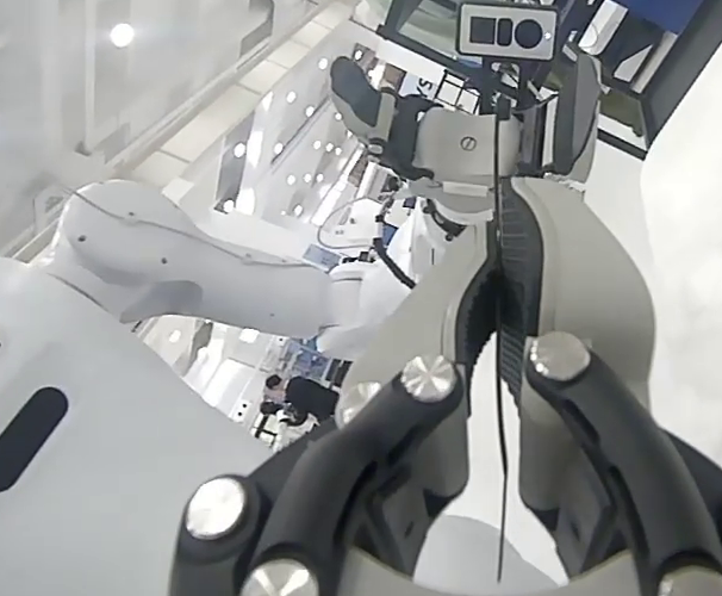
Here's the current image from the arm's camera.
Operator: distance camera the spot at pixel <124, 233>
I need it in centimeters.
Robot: 57.6
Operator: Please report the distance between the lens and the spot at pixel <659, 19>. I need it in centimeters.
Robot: 139.2
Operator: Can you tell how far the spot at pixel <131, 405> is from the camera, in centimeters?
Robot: 45.7
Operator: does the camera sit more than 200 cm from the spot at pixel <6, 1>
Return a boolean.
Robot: true
